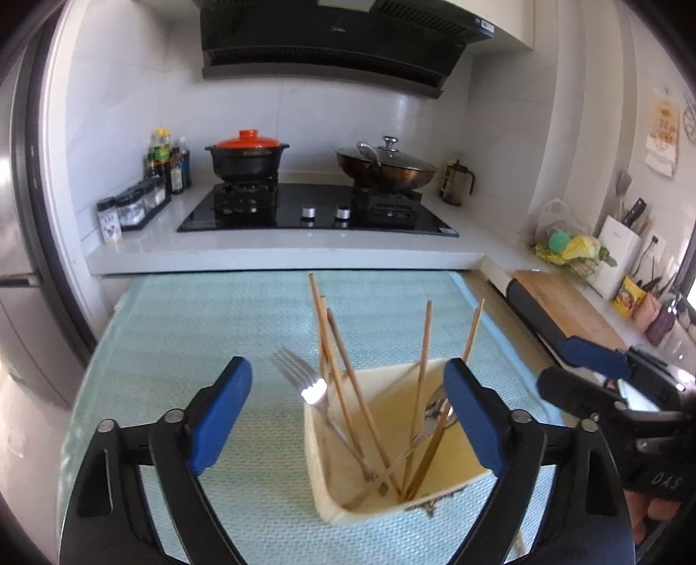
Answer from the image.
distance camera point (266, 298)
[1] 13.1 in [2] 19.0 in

[2]

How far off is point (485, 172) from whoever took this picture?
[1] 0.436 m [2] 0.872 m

[2]

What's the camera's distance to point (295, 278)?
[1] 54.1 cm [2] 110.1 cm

[1]

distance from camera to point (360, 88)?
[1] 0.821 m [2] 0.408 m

[1]

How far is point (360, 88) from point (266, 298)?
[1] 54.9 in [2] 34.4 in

[2]

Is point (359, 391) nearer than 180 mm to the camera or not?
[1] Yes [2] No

[2]

